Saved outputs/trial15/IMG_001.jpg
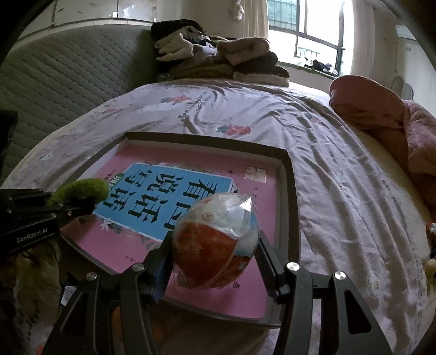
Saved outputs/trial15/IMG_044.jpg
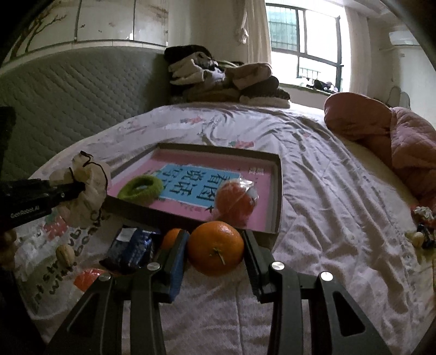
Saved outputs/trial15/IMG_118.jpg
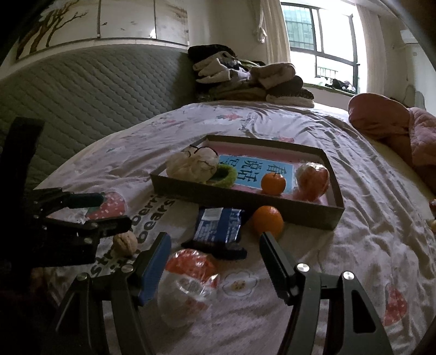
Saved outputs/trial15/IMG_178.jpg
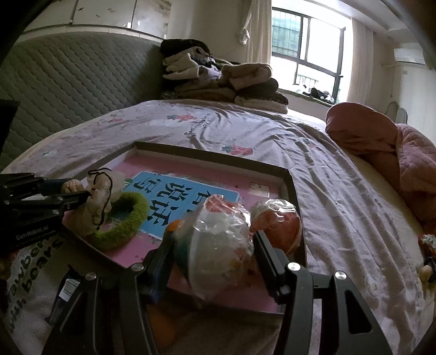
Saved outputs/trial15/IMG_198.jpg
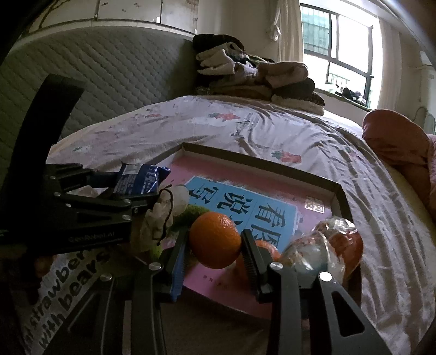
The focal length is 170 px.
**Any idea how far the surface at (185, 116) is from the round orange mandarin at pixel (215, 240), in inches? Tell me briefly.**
roughly 20.7 inches

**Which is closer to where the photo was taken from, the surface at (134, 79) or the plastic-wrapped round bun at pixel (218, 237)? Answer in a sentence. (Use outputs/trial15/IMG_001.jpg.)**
I'd say the plastic-wrapped round bun at pixel (218, 237).

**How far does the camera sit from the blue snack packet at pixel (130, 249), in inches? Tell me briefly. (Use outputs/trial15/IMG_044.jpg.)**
About 6.0 inches.

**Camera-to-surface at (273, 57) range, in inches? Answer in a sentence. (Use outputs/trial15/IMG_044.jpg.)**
It's about 92.4 inches away.

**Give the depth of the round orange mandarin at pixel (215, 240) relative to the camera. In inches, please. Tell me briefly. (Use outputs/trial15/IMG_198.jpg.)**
4.0 inches.

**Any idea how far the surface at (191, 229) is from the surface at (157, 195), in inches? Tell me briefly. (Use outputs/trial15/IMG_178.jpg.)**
About 5.3 inches.

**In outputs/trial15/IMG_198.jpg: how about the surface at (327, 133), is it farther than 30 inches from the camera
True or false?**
false

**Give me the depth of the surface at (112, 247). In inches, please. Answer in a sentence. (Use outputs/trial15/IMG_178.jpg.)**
Its depth is about 5.3 inches.

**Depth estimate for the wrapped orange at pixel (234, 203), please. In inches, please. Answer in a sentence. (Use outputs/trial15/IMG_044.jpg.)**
The wrapped orange at pixel (234, 203) sits about 7.1 inches away.

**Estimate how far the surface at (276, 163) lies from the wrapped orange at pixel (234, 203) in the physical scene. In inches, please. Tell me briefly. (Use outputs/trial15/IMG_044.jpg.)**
approx 7.8 inches

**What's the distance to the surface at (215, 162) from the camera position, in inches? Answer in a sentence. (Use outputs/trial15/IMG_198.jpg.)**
The camera is 11.8 inches from the surface at (215, 162).

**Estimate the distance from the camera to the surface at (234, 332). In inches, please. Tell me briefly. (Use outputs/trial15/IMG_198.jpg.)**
Close to 3.9 inches.

